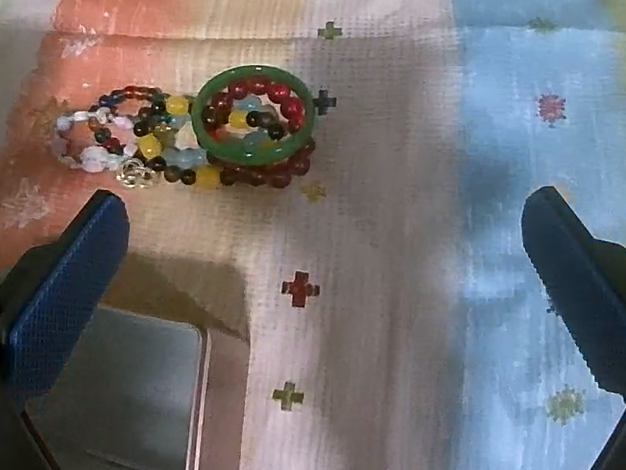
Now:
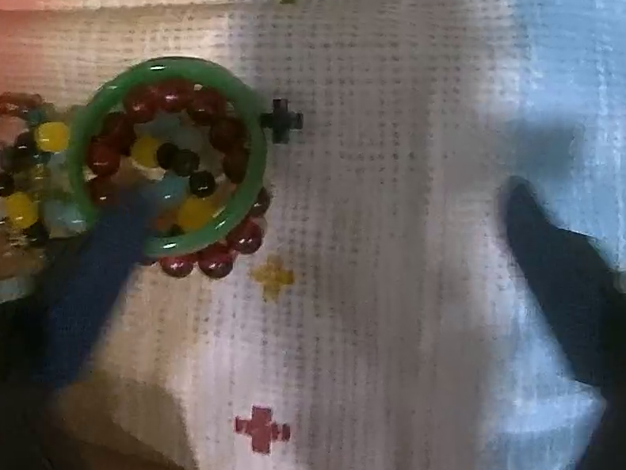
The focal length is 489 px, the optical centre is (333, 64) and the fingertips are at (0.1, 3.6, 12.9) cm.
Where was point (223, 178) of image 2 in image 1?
[287, 132]
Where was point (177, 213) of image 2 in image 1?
[257, 151]
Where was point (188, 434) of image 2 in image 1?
[246, 300]
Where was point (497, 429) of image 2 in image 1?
[459, 295]
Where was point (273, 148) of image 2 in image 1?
[318, 117]
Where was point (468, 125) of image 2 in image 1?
[433, 103]
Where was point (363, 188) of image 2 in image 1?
[370, 138]
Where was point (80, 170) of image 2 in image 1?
[201, 123]
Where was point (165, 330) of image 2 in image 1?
[240, 225]
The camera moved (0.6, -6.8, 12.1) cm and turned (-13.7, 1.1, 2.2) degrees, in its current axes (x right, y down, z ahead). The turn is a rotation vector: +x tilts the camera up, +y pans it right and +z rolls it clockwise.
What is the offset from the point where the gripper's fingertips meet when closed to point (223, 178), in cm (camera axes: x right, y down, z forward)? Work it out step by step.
In image 1: (287, 132)
Lens distortion: small
Without the rotation = (287, 132) rotated by (13.7, -1.1, -2.2) degrees = (278, 16)
Parallax in y = 16 − 178 = -162 px
Pixels from centre = 16 − 64 = -48 px
Depth = (focal length × move down − pixels from centre × move ahead) / parallax = (489 × (-6.8) − (-48) × 12.1) / (-162) = (-3325.2 − (-580.8)) / (-162) = -2744.4 / (-162) = 16.9 cm
Right of the camera ≈ -4.0 cm
Down from the camera ≈ 4.1 cm
From the fingertips = (right, down, depth) − fingertips = (-4.0, 4.1, 16.9) − (0.1, 3.6, 12.9) = (-4.1, 0.5, 4.0) cm
Between the fingers? no
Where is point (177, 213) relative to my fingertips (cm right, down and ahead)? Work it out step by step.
In image 1: (257, 151)
Lens distortion: significant, but it mostly cancels in the depth
Without the rotation = (257, 151) rotated by (13.7, -1.1, -2.2) degrees = (250, 36)
Parallax in y = 36 − 213 = -177 px
Pixels from centre = 36 − 64 = -28 px
Depth = (focal length × move down − pixels from centre × move ahead) / parallax = (489 × (-6.8) − (-28) × 12.1) / (-177) = (-3325.2 − (-338.8)) / (-177) = -2986.4 / (-177) = 16.9 cm
Right of the camera ≈ -5.8 cm
Down from the camera ≈ 5.5 cm
From the fingertips = (right, down, depth) − fingertips = (-5.8, 5.5, 16.9) − (0.1, 3.6, 12.9) = (-5.9, 1.9, 4.0) cm
Between the fingers? no
